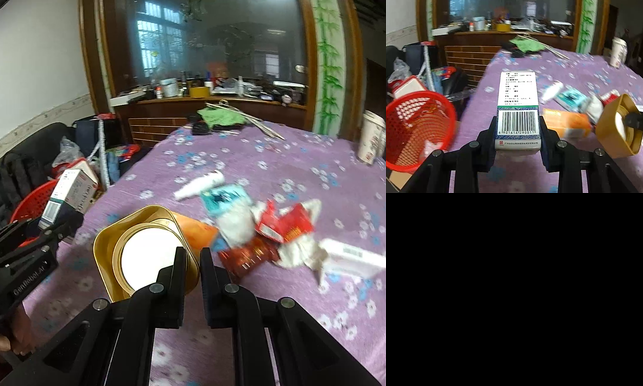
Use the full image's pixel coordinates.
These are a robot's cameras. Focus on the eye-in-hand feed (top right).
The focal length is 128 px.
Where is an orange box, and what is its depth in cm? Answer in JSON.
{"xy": [567, 123], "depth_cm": 22.0}
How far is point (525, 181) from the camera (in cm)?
14.5
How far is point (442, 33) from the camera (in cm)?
85.3
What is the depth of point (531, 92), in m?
0.111
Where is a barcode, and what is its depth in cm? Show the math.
Position in the image: (518, 122)
Endpoints: (497, 123), (537, 122)
Size in the image = sqrt((537 - 497)**2 + (123 - 122)**2) = 40 px
Physical size ~ 3.0 cm
Depth = focal length * physical size / size in the image = 128 * 3.0 / 40 = 9.6 cm
